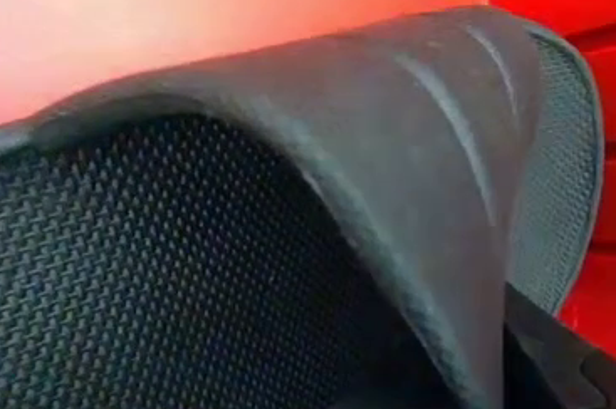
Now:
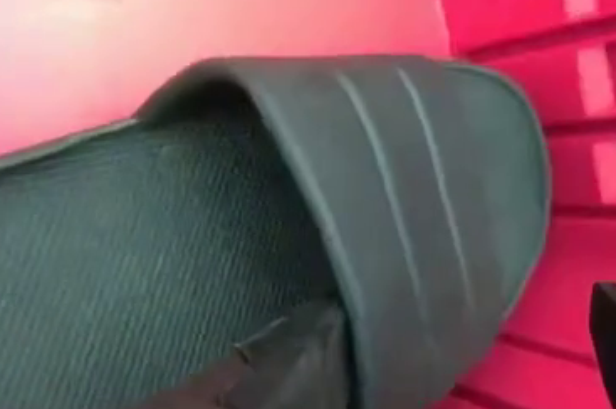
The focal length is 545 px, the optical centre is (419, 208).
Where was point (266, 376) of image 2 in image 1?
on the gripper
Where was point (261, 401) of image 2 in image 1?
on the gripper
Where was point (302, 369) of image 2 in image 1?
on the gripper
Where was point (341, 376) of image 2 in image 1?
on the gripper
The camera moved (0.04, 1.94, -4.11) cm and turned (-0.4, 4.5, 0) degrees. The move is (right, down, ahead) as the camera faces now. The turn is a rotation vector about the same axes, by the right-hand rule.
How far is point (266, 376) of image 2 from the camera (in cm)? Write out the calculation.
Match in image 1: it moves with the camera, so can't triangulate
Estimated depth ≈ 6.6 cm
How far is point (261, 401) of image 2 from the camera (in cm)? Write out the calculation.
Match in image 1: it moves with the camera, so can't triangulate
Estimated depth ≈ 6.0 cm
